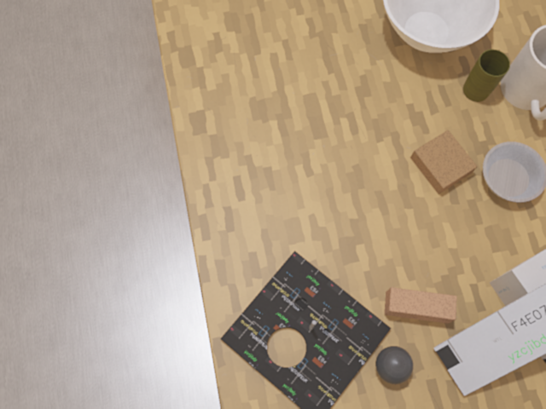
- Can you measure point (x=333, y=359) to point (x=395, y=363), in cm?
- 7.4 centimetres
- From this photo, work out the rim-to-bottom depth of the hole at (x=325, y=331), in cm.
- 0.4 centimetres
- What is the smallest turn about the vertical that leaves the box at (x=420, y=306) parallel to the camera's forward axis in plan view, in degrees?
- 86°
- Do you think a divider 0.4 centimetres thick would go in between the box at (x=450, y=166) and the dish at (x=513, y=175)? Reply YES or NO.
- YES
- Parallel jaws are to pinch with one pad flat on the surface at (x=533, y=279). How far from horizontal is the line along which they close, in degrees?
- 90°
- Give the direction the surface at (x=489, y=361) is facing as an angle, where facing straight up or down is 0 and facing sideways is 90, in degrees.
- 35°
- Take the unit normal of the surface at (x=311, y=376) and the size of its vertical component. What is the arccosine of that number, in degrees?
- 0°
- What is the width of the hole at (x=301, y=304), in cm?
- 1.6 centimetres
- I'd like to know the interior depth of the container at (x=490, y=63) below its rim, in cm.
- 6.4 centimetres
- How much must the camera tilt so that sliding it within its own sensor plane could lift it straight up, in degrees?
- 71°
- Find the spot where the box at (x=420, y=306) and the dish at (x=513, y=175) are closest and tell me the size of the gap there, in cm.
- 14.3 centimetres
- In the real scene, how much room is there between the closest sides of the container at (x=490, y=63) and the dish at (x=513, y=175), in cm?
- 7.3 centimetres
